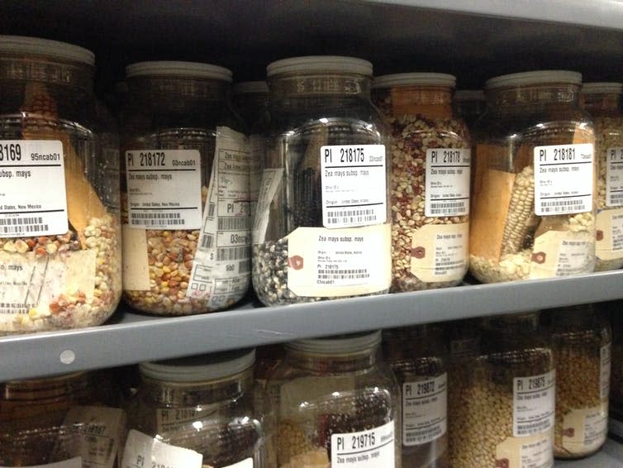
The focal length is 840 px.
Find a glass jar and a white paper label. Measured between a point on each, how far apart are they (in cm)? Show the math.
Glass jar: at (183, 190), depth ≈ 80.5 cm
White paper label: at (224, 226), depth ≈ 83.4 cm
Difference across the image ≈ 4.9 cm
Depth difference = 83.4 - 80.5 = 2.9 cm
Total distance = sqrt(difference across the image^2 + depth difference^2) = sqrt(4.9^2 + 2.9^2) = 5.7 cm
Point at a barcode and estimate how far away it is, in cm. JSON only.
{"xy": [343, 274], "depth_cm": 80.8}
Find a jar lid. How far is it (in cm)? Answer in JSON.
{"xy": [199, 366], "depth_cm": 82.8}
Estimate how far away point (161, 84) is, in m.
0.840
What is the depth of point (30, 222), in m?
0.721
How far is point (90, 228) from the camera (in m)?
0.756
